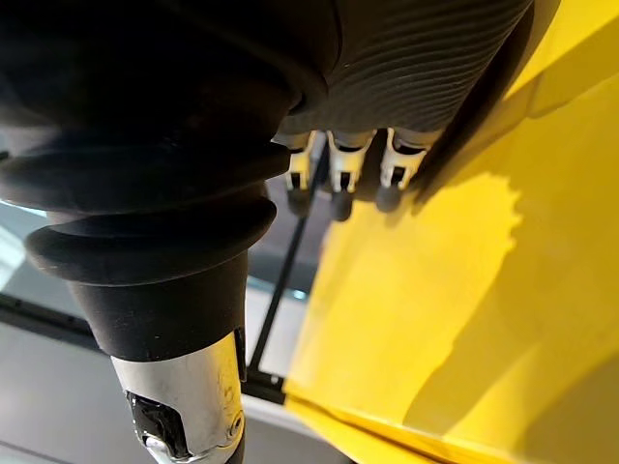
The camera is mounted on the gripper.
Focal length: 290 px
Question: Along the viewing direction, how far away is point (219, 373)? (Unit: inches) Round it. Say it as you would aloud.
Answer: three inches

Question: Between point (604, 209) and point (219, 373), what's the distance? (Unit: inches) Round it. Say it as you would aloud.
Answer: four inches

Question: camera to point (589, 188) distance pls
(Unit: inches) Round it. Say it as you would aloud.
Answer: three inches

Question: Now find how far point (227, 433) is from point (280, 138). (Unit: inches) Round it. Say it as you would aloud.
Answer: four inches

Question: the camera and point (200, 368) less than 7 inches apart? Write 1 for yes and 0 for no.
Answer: 1

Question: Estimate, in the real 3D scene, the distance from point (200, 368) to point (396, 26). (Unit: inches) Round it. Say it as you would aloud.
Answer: four inches

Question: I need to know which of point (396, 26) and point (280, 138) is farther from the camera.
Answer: point (280, 138)

